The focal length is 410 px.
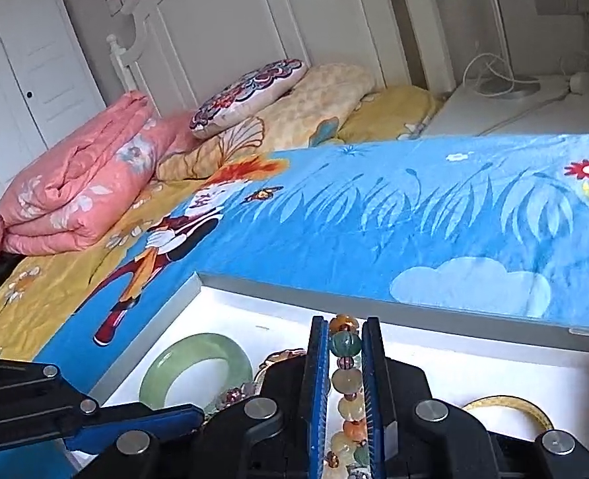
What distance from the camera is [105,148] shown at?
3.636 feet

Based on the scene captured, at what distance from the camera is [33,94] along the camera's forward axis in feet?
5.892

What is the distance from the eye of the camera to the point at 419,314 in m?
0.200

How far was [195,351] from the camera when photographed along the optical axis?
10.27 inches

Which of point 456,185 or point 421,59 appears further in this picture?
point 421,59

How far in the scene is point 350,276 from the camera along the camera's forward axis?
0.287 meters

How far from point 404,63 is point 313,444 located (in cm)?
114.0

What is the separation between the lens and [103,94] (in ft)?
6.944

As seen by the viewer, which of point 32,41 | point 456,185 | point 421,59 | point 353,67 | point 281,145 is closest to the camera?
point 456,185

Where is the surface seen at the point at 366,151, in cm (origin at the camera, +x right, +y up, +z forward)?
(7.9, 9.8, 44.3)

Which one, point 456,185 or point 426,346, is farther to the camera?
point 456,185

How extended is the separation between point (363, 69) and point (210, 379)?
106.1 centimetres

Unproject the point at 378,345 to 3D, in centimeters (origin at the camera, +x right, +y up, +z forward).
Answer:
(2.2, -2.9, 10.5)

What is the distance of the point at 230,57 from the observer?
1365 millimetres

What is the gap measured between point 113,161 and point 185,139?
0.800ft

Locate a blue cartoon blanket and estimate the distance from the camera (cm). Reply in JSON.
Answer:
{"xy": [472, 217], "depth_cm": 28.5}

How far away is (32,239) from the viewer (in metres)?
1.134

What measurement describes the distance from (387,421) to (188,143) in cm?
124.1
